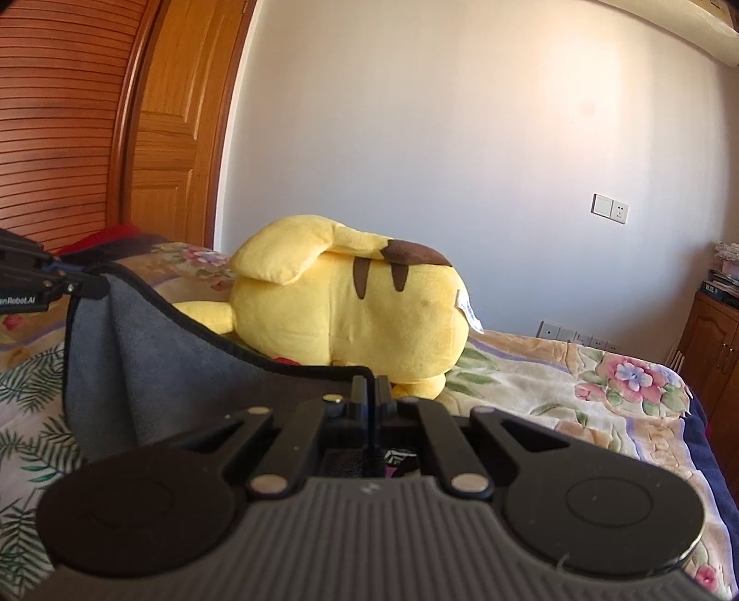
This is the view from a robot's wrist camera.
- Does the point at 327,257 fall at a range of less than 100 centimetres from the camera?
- Yes
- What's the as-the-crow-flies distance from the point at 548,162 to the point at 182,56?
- 173.8 centimetres
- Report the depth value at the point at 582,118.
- 108.1 centimetres
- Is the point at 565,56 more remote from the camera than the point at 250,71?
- No
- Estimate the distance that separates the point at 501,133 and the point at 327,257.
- 113.6 centimetres
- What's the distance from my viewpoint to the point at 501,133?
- 122.7 centimetres
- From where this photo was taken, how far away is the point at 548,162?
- 119.3 centimetres
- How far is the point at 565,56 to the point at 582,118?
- 30.7 centimetres
